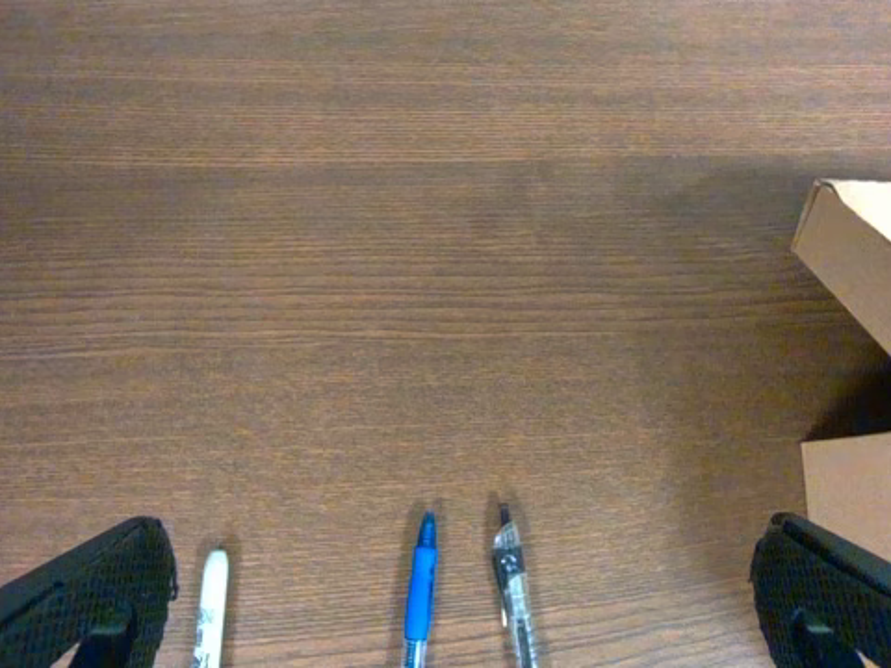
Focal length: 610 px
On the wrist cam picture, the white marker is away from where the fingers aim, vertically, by 16 centimeters down.
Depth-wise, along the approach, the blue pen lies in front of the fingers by 13 centimeters.
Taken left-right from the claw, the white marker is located 12 centimeters left.
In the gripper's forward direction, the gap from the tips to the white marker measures 12 centimeters.
